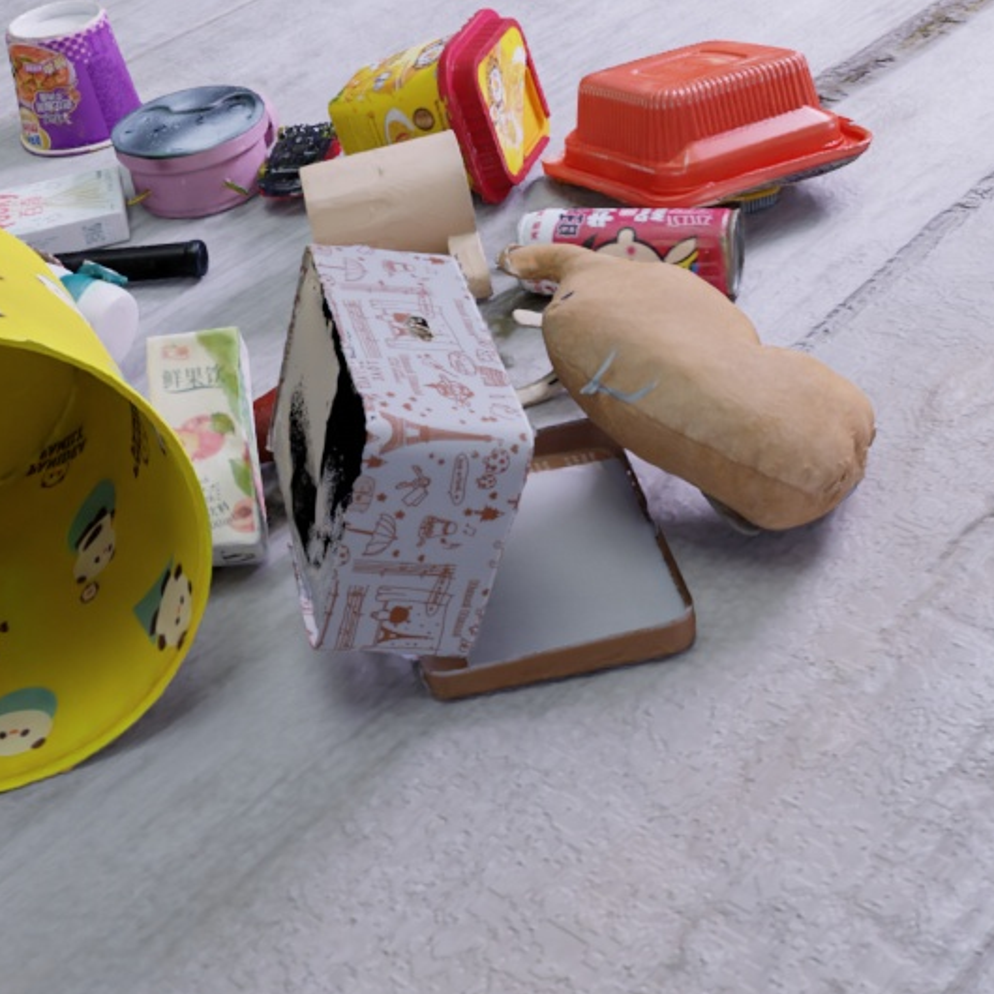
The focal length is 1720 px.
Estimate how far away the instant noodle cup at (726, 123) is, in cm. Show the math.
Edges: (544, 165), (819, 96)
True size ≈ 18.8 cm
Apparent size = √((819 - 544)² + (165 - 96)²) = 284 px
Distance = focal length · true size / apparent size = 1720 · 18.8 / 284 = 113.9 cm
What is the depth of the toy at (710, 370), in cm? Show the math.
Edges: (503, 253), (851, 494)
True size ≈ 21.3 cm
Apparent size = √((851 - 503)² + (494 - 253)²) = 423 px
Distance = focal length · true size / apparent size = 1720 · 21.3 / 423 = 86.6 cm
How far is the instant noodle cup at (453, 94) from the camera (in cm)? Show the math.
Edges: (328, 108), (549, 109)
True size ≈ 15.6 cm
Apparent size = √((549 - 328)² + (109 - 108)²) = 221 px
Distance = focal length · true size / apparent size = 1720 · 15.6 / 221 = 121.4 cm
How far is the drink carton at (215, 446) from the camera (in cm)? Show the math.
Edges: (190, 331), (223, 566)
True size ≈ 12.5 cm
Apparent size = √((223 - 190)² + (566 - 331)²) = 237 px
Distance = focal length · true size / apparent size = 1720 · 12.5 / 237 = 90.7 cm
